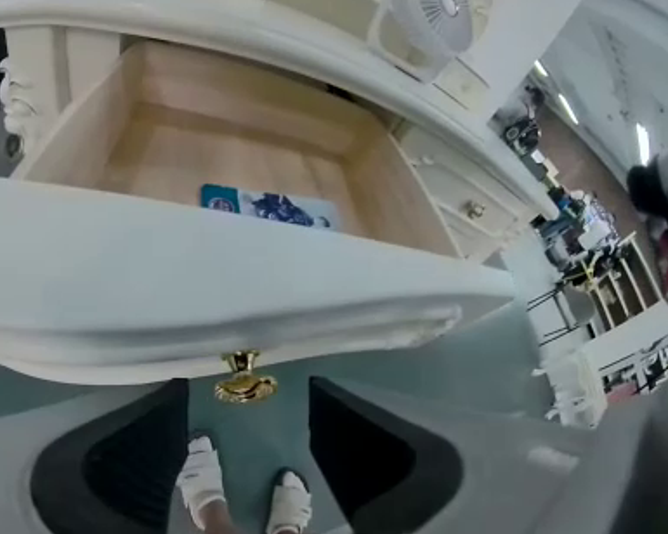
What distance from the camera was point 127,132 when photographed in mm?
191

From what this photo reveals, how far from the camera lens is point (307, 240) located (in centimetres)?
9.8

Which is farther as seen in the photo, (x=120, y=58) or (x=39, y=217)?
(x=120, y=58)

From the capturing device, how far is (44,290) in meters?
0.04

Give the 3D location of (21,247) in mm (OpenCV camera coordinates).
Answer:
(-87, -5, 41)

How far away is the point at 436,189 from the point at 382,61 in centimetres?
20.9

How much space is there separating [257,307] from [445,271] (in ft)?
0.39

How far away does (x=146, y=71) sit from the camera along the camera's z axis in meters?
0.20

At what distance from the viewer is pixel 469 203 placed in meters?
0.45

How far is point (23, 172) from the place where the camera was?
0.208 ft

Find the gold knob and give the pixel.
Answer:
(242, 380)

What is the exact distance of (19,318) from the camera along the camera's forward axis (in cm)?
3.8

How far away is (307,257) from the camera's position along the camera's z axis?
9.5 centimetres

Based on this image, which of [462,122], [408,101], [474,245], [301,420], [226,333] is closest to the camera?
[226,333]

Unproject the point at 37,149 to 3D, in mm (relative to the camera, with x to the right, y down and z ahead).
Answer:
(-147, -61, 72)

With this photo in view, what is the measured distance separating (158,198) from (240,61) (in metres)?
0.19

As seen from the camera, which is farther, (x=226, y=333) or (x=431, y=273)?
(x=431, y=273)

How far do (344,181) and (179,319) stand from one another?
0.32 metres
